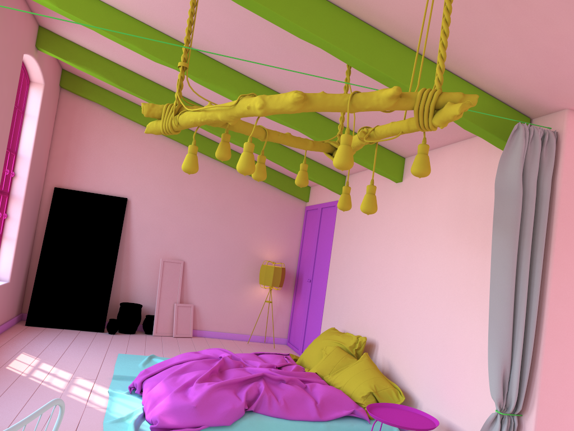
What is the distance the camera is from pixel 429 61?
3607mm

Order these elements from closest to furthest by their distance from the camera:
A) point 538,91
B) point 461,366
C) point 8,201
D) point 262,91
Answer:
point 538,91
point 461,366
point 262,91
point 8,201

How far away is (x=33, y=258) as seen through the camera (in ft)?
26.4

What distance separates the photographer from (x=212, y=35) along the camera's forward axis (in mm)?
4667

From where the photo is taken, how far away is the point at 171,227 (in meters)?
8.65

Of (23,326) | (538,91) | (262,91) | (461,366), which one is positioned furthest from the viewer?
(23,326)

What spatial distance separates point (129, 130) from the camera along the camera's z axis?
8.51 m

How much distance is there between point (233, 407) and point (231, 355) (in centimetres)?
107

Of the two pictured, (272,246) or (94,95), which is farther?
(272,246)

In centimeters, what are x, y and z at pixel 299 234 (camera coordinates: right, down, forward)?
(22, 24, 925)

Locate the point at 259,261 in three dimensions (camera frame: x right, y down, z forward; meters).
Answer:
(-0.49, 0.74, 9.04)

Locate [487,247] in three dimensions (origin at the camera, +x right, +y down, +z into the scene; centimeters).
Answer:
(166, 22, 412)

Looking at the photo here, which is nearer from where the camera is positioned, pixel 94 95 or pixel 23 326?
pixel 23 326

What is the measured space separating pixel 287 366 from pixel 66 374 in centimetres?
243

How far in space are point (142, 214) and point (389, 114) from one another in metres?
5.19

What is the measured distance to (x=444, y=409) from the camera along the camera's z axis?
4.33 metres

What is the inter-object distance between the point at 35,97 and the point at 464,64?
242 inches

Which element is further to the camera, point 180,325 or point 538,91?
point 180,325

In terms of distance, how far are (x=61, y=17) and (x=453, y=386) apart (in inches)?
228

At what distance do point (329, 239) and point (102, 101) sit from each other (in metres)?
4.40

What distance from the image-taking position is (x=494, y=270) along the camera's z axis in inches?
138

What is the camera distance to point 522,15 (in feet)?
9.25

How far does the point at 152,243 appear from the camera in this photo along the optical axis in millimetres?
8557
